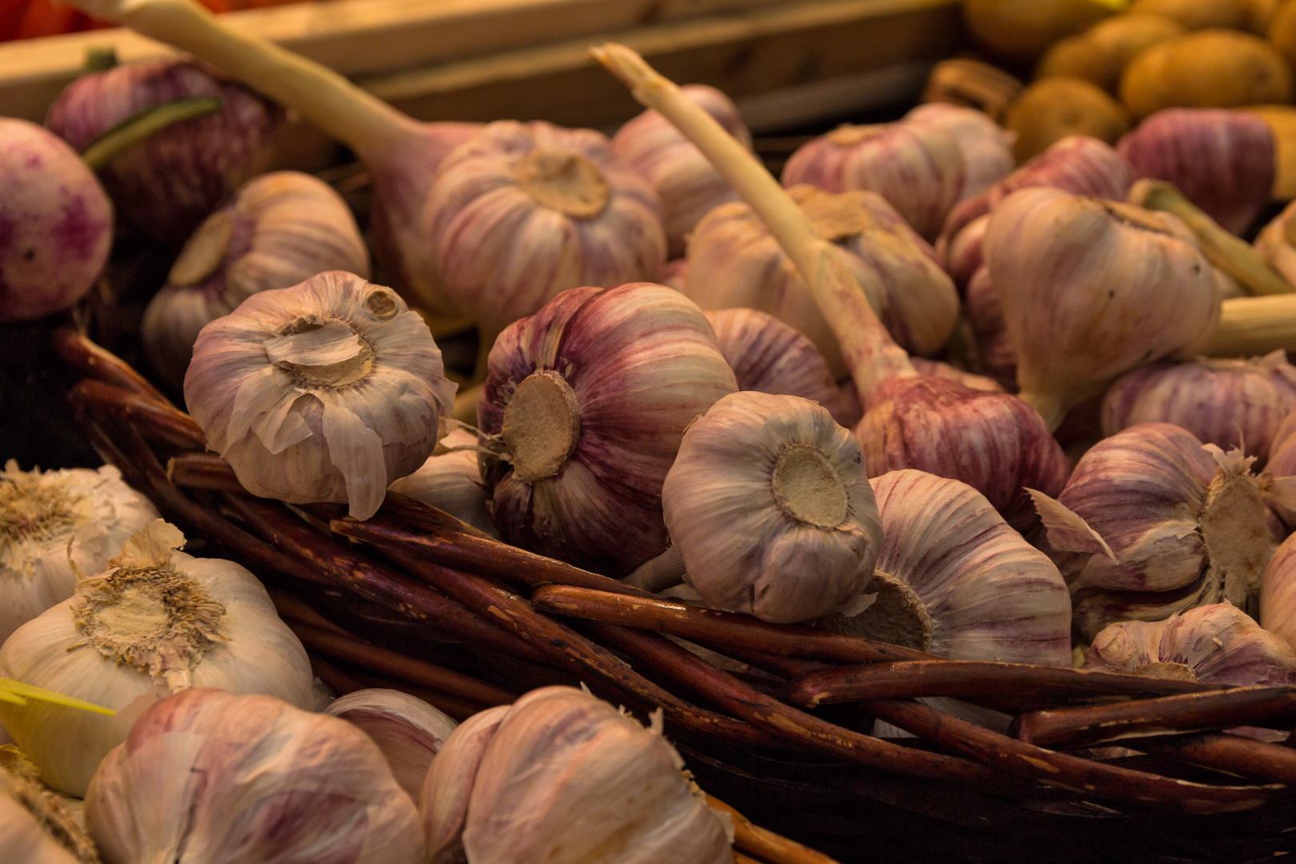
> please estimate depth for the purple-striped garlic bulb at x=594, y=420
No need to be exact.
About 278mm from the camera.
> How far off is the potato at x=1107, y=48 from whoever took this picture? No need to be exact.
That's 537mm.
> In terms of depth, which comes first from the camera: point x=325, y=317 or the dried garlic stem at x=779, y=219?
Point x=325, y=317 is nearer the lens.
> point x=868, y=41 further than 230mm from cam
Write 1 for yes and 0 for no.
1
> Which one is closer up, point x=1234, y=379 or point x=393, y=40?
That's point x=1234, y=379.
